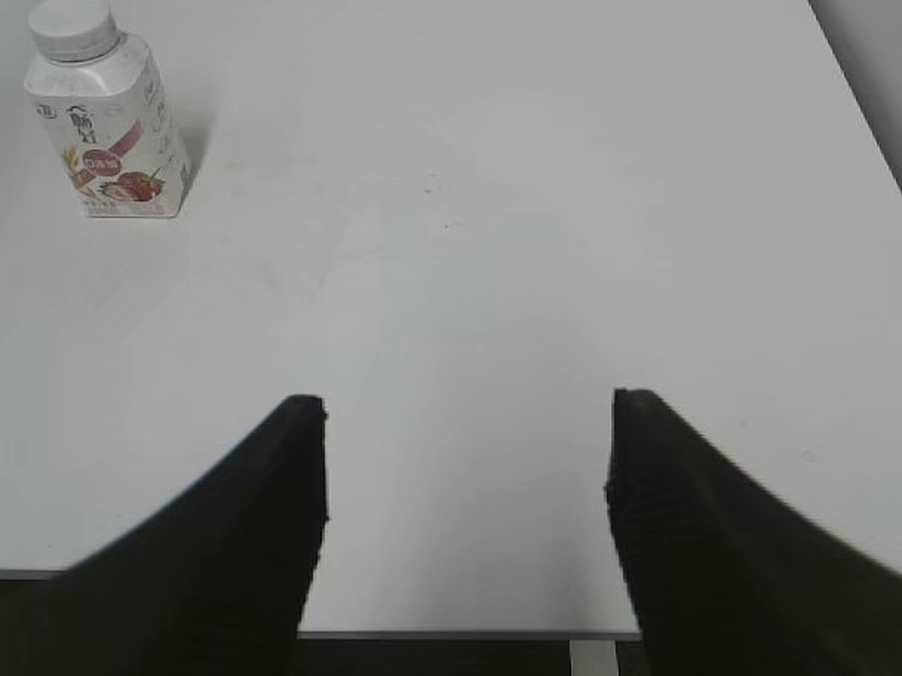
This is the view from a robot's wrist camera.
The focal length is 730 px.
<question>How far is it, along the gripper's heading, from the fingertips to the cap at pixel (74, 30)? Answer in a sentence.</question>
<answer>The forward offset of the cap at pixel (74, 30) from the gripper's fingertips along the gripper's axis is 279 mm.</answer>
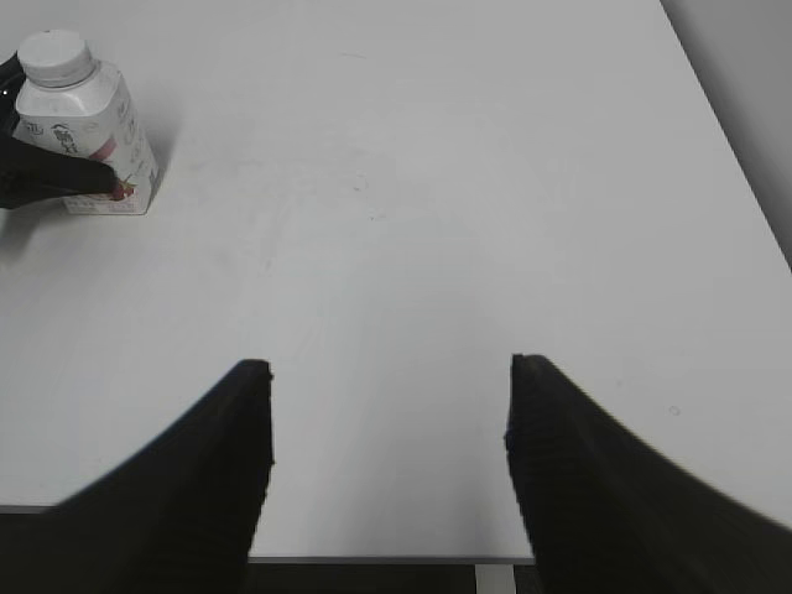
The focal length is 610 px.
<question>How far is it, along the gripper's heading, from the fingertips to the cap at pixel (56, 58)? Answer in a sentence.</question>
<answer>The forward offset of the cap at pixel (56, 58) from the gripper's fingertips along the gripper's axis is 278 mm.</answer>
